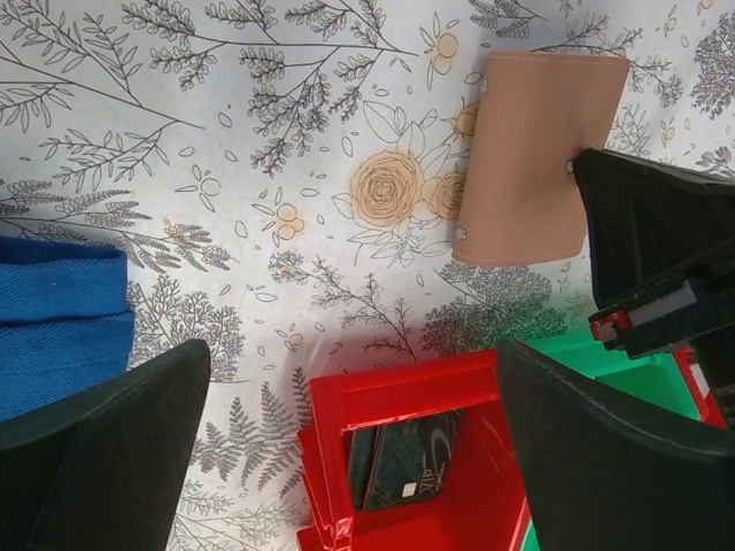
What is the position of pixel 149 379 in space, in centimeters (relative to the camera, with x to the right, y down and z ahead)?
(-4.7, 2.3, 10.6)

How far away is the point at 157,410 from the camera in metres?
0.11

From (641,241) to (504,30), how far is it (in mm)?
118

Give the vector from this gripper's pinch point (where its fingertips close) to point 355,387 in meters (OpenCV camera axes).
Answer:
(-0.002, 0.038, 0.106)

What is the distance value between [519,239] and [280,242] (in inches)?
5.02

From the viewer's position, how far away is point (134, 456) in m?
0.10

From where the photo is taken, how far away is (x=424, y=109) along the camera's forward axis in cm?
23.8

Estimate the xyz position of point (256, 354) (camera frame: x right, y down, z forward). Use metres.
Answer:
(-0.059, 0.042, 0.262)

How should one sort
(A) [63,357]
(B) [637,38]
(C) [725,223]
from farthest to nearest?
(B) [637,38] → (A) [63,357] → (C) [725,223]

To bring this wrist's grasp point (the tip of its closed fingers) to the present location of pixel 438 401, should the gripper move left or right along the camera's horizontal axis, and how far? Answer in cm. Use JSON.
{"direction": "right", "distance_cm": 4.2}

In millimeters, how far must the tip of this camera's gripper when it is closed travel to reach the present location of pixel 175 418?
55

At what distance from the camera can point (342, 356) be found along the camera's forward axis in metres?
0.28

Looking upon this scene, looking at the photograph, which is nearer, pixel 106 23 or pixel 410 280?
pixel 106 23

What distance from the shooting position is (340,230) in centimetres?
24.9

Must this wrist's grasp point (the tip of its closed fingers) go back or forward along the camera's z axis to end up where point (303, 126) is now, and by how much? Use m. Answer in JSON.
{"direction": "forward", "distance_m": 0.071}

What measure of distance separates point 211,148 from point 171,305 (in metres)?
0.08

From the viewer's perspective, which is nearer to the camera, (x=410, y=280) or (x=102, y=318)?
(x=102, y=318)

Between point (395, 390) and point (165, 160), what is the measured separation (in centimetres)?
15.8

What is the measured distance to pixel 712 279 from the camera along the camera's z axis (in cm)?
16.7

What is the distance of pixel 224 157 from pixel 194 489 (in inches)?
7.69

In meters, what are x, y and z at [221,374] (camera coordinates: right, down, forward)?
(-0.078, 0.053, 0.259)

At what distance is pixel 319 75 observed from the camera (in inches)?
8.41

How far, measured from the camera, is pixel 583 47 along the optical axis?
0.26m

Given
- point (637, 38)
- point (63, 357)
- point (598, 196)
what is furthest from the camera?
point (637, 38)

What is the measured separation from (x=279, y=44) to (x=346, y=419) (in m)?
0.17

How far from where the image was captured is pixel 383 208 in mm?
253

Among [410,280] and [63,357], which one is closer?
[63,357]
